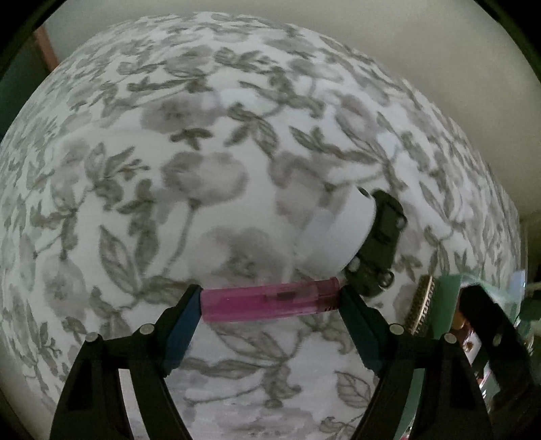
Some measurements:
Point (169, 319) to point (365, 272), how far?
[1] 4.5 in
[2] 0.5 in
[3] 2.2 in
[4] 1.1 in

[1]

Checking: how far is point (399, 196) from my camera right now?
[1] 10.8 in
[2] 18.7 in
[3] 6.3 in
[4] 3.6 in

[3]

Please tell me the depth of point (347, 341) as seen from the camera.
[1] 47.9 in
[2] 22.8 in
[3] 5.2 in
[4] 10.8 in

[3]

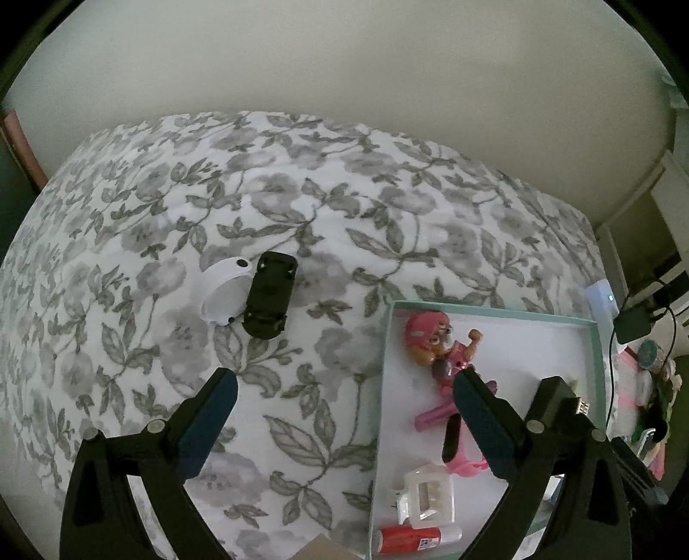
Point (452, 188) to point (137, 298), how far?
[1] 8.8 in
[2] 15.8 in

[2]

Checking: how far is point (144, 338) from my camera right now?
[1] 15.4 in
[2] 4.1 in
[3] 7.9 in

[3]

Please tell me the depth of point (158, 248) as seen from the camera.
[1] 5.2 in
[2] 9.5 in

[2]

